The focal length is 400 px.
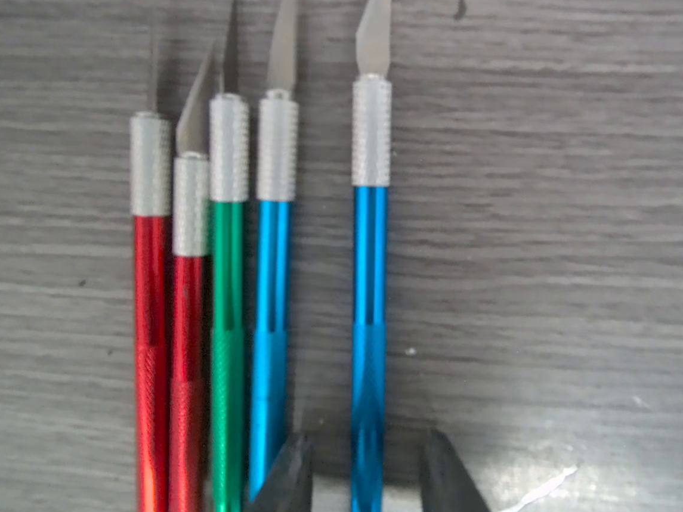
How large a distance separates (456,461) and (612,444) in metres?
0.036

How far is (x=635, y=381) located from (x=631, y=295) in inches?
0.70

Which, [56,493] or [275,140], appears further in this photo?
[56,493]

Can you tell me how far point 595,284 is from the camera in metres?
0.082

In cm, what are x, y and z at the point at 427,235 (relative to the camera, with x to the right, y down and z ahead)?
(1.9, -0.4, 8.5)

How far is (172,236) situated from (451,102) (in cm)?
6.6

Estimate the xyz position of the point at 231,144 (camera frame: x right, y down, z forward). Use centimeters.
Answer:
(-2.2, -2.2, 8.2)

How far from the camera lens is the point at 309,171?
0.282 feet

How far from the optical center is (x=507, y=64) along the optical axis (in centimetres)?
7.8

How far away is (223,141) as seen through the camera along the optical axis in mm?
82

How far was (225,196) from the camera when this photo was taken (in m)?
0.084

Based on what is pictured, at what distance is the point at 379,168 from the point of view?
3.16 inches

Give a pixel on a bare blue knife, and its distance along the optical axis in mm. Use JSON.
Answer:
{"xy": [369, 262], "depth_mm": 82}

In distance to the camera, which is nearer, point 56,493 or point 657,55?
point 657,55

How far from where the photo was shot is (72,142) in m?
0.091

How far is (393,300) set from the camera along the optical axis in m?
0.088

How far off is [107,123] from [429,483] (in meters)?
0.099
